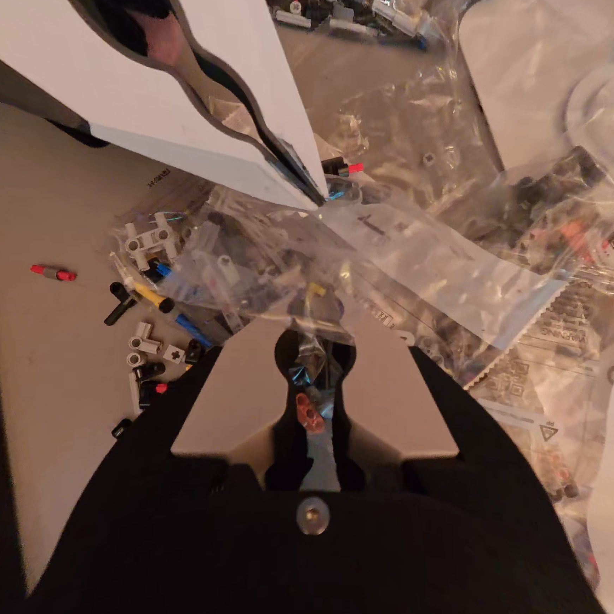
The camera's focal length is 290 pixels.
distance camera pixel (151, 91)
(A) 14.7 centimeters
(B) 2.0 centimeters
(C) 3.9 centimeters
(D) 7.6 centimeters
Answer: D
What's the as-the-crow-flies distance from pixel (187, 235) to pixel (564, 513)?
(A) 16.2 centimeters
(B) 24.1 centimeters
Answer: B
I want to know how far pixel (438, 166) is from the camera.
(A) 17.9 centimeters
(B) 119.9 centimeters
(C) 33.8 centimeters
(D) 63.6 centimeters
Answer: A
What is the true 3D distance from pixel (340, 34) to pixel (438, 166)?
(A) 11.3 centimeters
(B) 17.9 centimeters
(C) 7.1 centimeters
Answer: A
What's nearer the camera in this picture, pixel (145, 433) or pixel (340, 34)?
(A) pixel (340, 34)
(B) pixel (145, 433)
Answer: B
